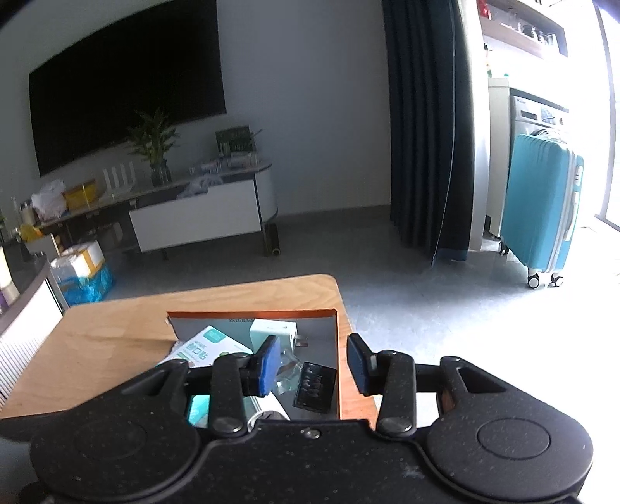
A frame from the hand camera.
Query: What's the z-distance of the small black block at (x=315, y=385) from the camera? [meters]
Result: 0.259 meters
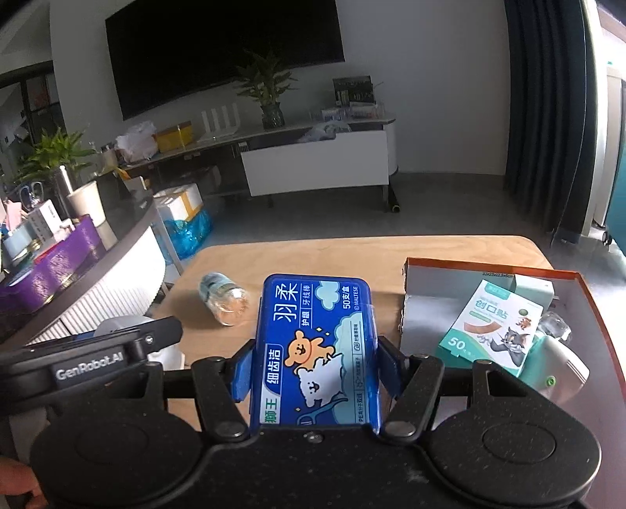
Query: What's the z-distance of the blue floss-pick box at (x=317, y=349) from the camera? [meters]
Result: 0.119 meters
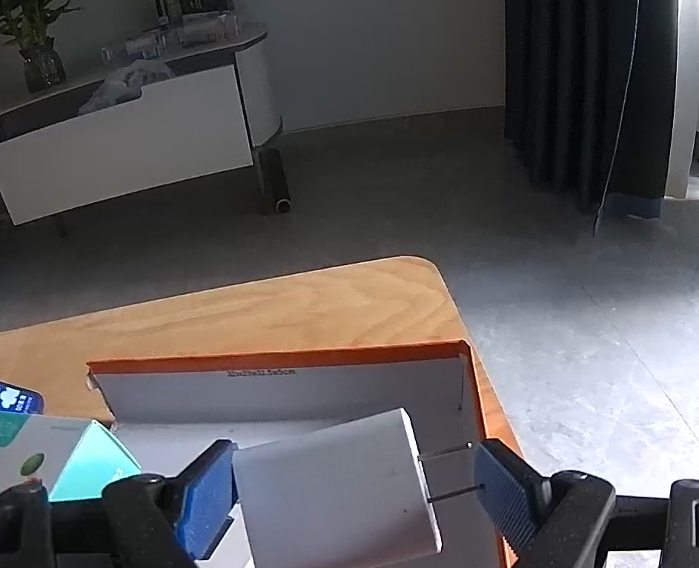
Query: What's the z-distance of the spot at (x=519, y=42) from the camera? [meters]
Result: 1.300 meters
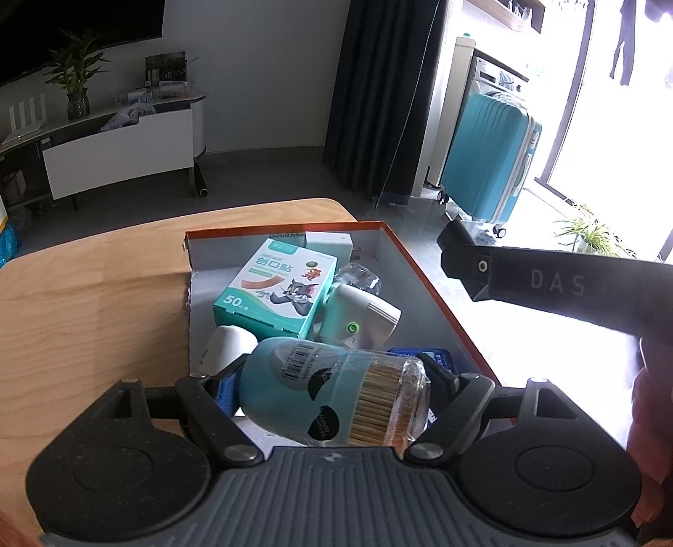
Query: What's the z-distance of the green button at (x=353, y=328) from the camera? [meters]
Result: 0.235 meters
